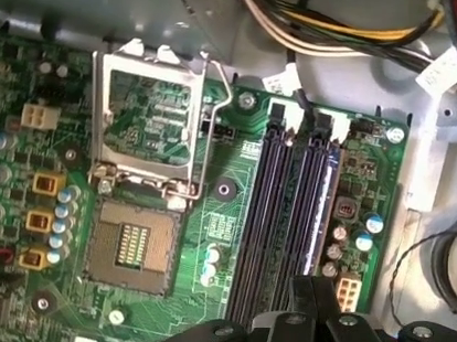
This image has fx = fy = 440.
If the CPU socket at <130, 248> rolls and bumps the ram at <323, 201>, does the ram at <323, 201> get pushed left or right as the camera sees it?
right
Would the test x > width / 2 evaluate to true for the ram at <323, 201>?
yes
